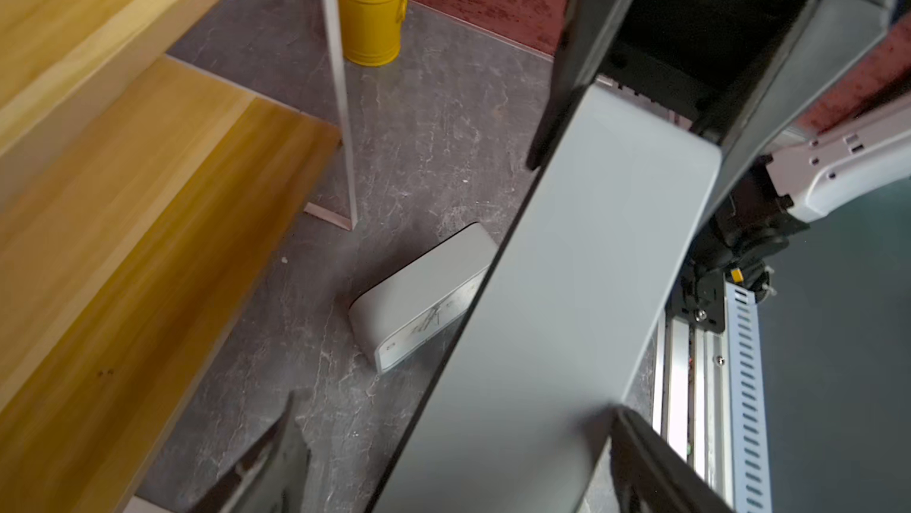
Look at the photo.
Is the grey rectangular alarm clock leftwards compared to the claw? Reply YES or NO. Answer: YES
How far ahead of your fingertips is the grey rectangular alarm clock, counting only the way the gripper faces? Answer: about 20.0cm
